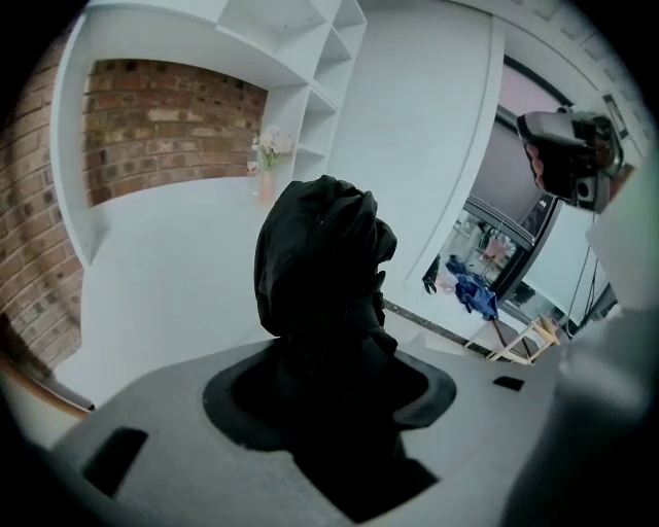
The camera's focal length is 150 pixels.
**What is the Euclidean distance between the spot at column 386, row 163 and the spot at column 220, row 226? Answer in centimetres. Reply in plain English.**
A string stretched from the spot at column 386, row 163 to the spot at column 220, row 226 would measure 104.2 centimetres.

**What is the Euclidean distance between the spot at column 451, row 257 and the spot at column 220, row 152? Answer in centimetres. Reply in plain English.**
A string stretched from the spot at column 451, row 257 to the spot at column 220, row 152 would measure 229.2 centimetres.

**What is the Euclidean distance between the spot at column 245, row 144 and the spot at column 365, row 178? Answer in centimetres. Reply in plain English.**
A string stretched from the spot at column 245, row 144 to the spot at column 365, row 178 would measure 78.3 centimetres.

**Give the depth of the spot at column 245, row 144 relative to the camera. Answer in centimetres. Reply in plain English.**
The spot at column 245, row 144 has a depth from the camera of 60.3 centimetres.

